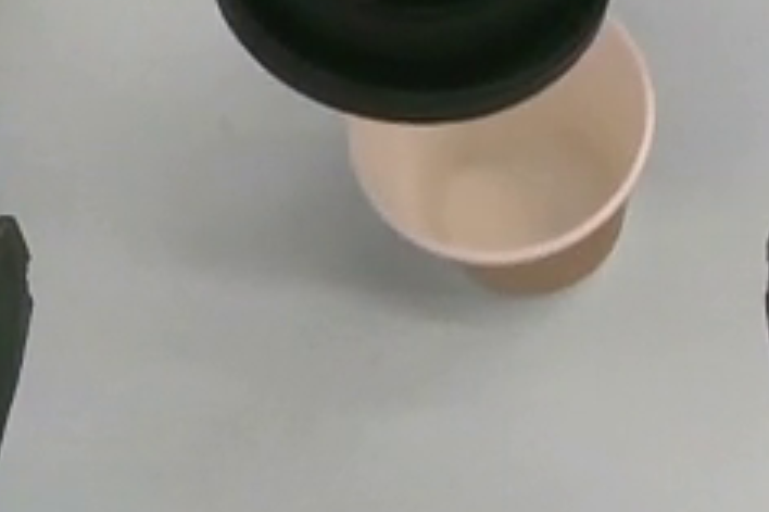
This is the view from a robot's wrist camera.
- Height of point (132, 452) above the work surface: 0 mm
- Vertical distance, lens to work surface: 421 mm
